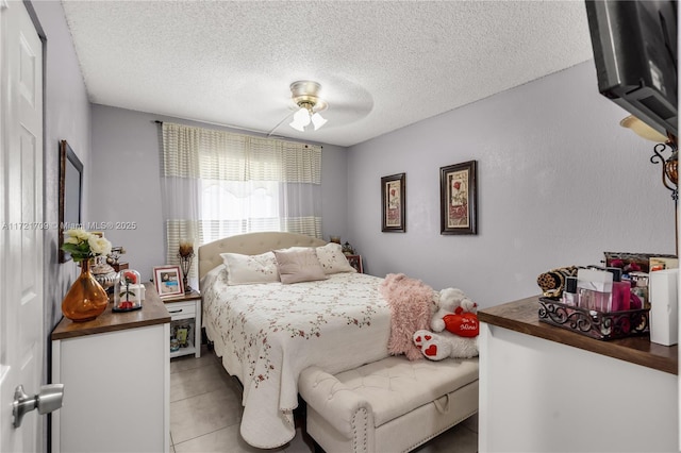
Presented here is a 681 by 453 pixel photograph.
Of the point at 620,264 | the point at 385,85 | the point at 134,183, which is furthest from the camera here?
the point at 134,183

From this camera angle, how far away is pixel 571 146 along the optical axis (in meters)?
2.44

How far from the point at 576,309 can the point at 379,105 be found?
271 centimetres

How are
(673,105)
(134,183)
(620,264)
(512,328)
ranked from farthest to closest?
(134,183)
(620,264)
(512,328)
(673,105)

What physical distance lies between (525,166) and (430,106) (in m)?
1.07

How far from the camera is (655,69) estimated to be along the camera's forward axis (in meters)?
0.36

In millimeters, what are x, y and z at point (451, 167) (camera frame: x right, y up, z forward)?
(1102, 585, 3305)

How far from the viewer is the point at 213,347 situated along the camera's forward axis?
3.35m

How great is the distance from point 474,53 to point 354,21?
2.94 feet

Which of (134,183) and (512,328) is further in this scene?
(134,183)

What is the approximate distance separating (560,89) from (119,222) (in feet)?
13.1

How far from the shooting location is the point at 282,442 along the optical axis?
6.04 ft

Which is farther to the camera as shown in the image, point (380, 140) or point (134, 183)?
point (380, 140)

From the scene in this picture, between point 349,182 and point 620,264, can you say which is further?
point 349,182

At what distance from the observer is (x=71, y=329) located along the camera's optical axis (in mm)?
1443

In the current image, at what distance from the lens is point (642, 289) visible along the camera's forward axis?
93cm

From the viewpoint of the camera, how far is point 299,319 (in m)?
2.12

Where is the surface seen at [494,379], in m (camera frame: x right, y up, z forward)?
(0.49, -0.48, 1.06)

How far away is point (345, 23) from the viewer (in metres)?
1.92

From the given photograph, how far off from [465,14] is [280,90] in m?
1.55

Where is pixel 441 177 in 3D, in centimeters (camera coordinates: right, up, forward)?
(103, 51, 342)

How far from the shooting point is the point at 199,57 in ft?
7.54

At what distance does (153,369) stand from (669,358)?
185cm
